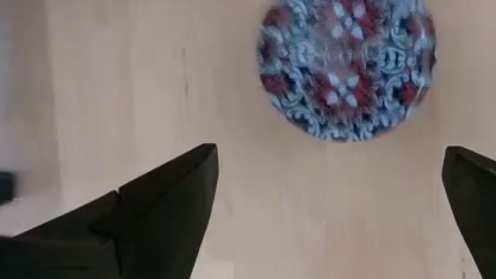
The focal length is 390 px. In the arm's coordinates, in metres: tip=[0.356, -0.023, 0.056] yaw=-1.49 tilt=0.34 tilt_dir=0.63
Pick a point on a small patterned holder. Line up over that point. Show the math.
Small patterned holder: at (346, 50)
Going straight down, the gripper lands at: (336, 144)
Gap right in the image ≈ 0.004 m
Gap up in the image ≈ 0.033 m
Image right, in the arm's axes = (cos(yaw), sin(yaw)) = (cos(-1.49), sin(-1.49)) = (0.081, -0.997)
Image up, in the arm's axes = (-sin(yaw), cos(yaw)) = (0.997, 0.081)
Move = gap right × image right + gap up × image up = 0.004 × (0.081, -0.997) + 0.033 × (0.997, 0.081) = (0.033, -0.001) m
Goal = tip + move = (0.356, -0.023) + (0.033, -0.001) = (0.389, -0.024) m
Length of the move = √(0.033² + (-0.001)²) = 0.033 m
Already lined up (within 0.02 m)? 0.033 ≥ 0.02, so no
